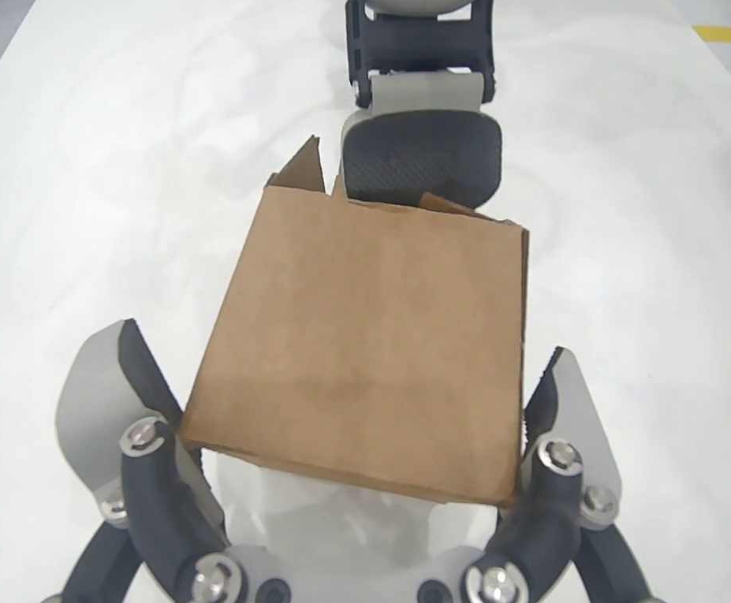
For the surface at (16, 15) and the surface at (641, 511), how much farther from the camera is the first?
around 1.378 m
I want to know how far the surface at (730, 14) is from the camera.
around 1.375 m
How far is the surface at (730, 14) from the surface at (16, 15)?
around 2.894 m
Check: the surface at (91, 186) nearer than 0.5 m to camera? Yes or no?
yes
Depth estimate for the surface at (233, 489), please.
around 0.152 m
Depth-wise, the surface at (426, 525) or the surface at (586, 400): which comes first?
the surface at (586, 400)
